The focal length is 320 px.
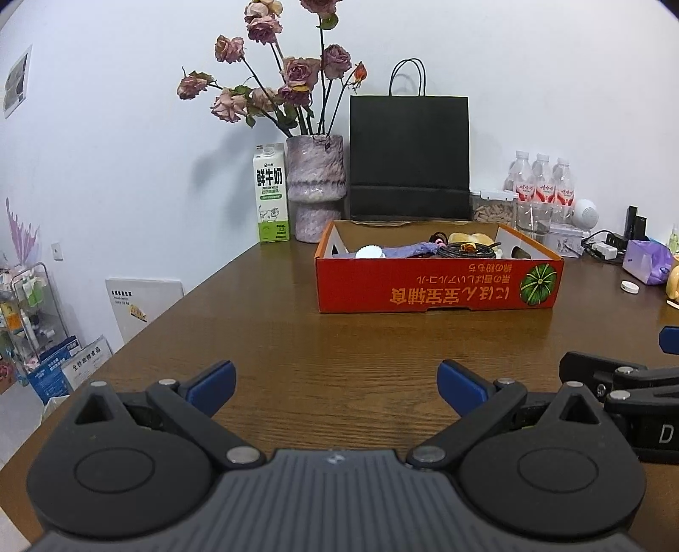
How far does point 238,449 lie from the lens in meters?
0.06

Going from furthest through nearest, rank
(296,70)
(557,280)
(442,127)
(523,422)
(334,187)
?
(334,187) > (442,127) > (296,70) > (557,280) > (523,422)

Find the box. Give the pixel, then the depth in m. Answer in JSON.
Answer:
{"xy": [437, 284], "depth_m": 0.368}

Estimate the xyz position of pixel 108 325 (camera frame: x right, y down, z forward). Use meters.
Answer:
(-1.035, 0.184, 1.154)

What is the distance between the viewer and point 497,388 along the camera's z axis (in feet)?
0.32

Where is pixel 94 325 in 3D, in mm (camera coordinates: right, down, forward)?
(-1162, 199, 1185)

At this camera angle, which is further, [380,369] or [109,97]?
[109,97]

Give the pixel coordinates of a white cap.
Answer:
(370, 253)

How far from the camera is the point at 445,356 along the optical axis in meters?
0.30

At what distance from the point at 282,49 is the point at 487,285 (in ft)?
2.49

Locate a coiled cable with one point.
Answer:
[460,252]

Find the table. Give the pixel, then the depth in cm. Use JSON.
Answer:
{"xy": [297, 361], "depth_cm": 30.7}

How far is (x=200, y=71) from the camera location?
0.71 metres

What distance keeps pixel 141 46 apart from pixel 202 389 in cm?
119.1

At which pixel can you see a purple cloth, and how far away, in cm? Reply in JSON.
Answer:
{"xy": [410, 249], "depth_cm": 43.9}

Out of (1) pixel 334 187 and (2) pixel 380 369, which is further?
(1) pixel 334 187

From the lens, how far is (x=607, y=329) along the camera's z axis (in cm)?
30.6

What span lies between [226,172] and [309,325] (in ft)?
2.09

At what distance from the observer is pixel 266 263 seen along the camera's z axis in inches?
23.58

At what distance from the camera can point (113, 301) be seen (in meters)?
1.08

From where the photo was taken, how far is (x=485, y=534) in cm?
3.5

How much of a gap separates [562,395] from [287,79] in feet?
2.03
